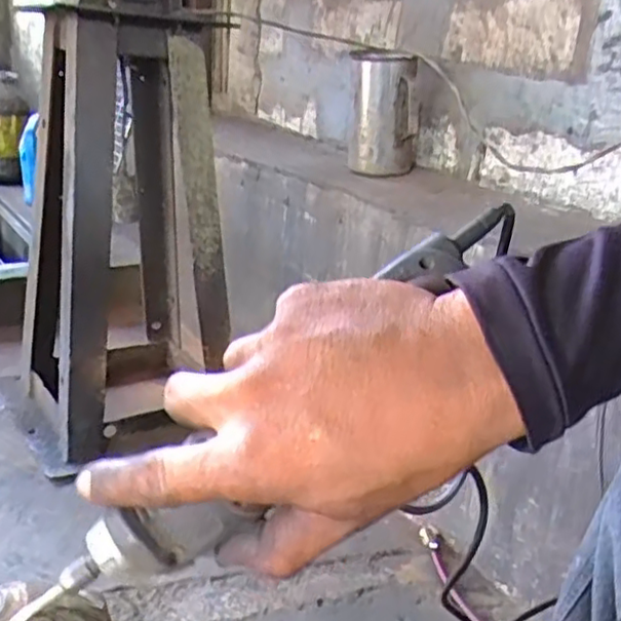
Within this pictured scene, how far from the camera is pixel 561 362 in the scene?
0.24 m

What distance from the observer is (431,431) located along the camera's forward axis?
0.24 meters

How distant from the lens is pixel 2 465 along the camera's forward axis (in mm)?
1258

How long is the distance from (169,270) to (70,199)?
480 mm

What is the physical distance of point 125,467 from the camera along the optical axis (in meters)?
0.27

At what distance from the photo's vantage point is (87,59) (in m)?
1.10

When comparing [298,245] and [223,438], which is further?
[298,245]

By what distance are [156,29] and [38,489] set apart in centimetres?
79.9

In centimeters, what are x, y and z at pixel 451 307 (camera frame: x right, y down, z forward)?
(5.1, -0.1, 25.2)

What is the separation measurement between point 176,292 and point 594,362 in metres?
1.50

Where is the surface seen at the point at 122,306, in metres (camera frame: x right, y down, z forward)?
(-0.509, -0.011, 1.883)

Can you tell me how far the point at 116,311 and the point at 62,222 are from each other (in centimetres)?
67.7

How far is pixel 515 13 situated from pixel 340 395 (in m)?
1.06

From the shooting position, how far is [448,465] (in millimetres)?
242

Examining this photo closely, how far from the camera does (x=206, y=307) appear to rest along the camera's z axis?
1379 mm

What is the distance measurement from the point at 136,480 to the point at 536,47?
3.345 ft

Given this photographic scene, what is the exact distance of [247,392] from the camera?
24.9 centimetres

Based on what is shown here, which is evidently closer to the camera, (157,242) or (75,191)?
(75,191)

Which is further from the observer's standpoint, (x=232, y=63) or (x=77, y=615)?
(x=232, y=63)

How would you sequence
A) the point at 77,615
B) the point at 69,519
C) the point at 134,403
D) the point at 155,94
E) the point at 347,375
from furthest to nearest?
the point at 134,403 → the point at 155,94 → the point at 69,519 → the point at 77,615 → the point at 347,375

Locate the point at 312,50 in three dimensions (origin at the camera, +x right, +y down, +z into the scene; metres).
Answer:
(0.005, -0.585, 1.553)

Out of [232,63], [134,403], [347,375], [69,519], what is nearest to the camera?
[347,375]

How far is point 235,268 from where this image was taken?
148.3 centimetres
